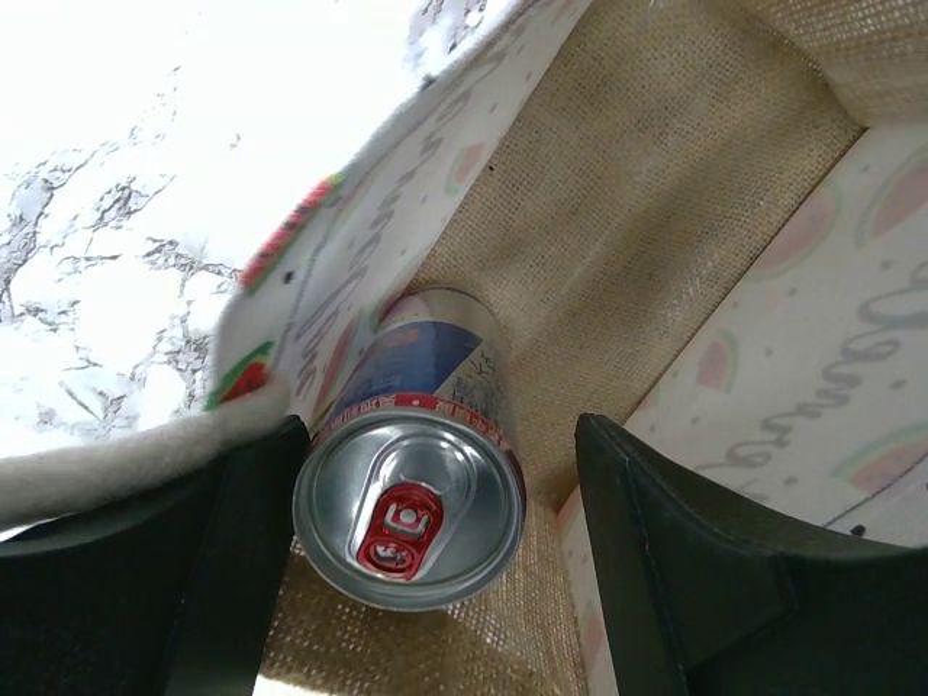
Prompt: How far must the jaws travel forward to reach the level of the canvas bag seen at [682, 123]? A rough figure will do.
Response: ~13 centimeters

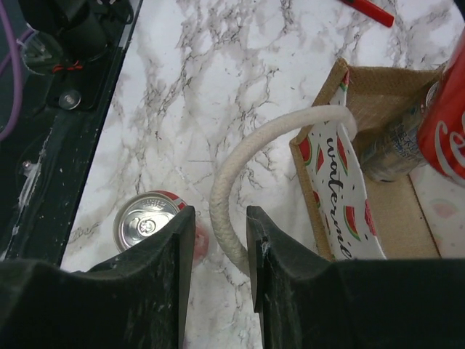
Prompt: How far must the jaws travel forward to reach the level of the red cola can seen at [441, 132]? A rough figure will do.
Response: ~2 centimeters

